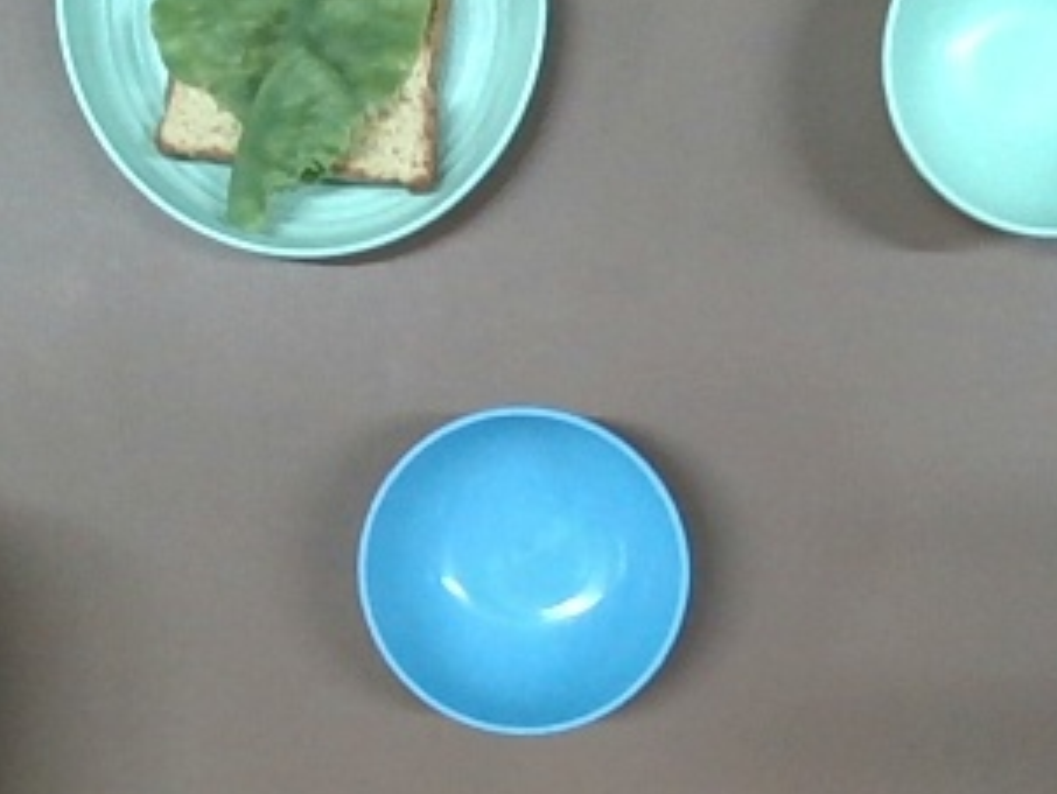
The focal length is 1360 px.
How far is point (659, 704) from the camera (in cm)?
61.7
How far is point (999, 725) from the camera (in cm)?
60.8
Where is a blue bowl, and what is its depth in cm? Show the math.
Location: (526, 568)
Edges: (358, 570), (687, 570)
Apparent size = 687 - 358 = 329 px
Physical size ~ 13.8 cm
Distance from the camera = focal length * physical size / apparent size = 1360 * 13.8 / 329 = 57.0 cm
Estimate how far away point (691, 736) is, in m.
0.619
